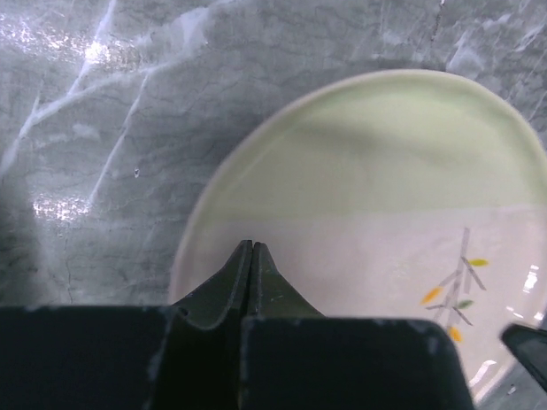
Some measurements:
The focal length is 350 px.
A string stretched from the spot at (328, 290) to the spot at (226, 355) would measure 0.137 metres.
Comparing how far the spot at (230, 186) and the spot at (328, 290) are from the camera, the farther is the spot at (328, 290).
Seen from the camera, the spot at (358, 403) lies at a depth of 0.029 metres.
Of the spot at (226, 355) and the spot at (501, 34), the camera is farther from the spot at (501, 34).
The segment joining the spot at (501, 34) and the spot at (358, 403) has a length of 0.219 metres.
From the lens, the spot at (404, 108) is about 0.167 metres away.
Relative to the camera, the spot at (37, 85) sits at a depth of 0.120 metres.
